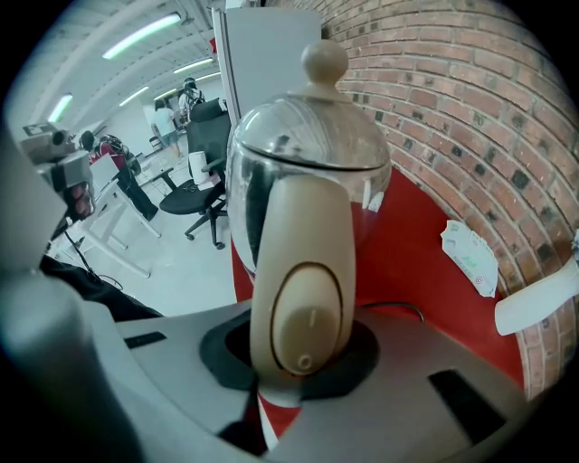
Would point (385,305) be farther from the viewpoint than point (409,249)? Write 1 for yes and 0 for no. 0
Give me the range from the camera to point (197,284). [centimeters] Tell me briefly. The depth at point (197,284) is 90.8 cm.
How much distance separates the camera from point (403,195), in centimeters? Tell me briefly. The photo places point (403,195) at a depth of 34.4 cm.
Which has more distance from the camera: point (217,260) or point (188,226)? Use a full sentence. Out of point (188,226) and point (217,260), the one further from the camera is point (188,226).
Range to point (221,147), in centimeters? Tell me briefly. Point (221,147) is at a depth of 100.4 cm.
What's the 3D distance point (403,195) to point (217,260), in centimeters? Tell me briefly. The distance of point (403,195) from point (217,260) is about 121.4 cm.
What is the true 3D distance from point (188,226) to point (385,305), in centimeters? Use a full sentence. The real-world distance between point (188,226) and point (385,305) is approximately 165.8 cm.
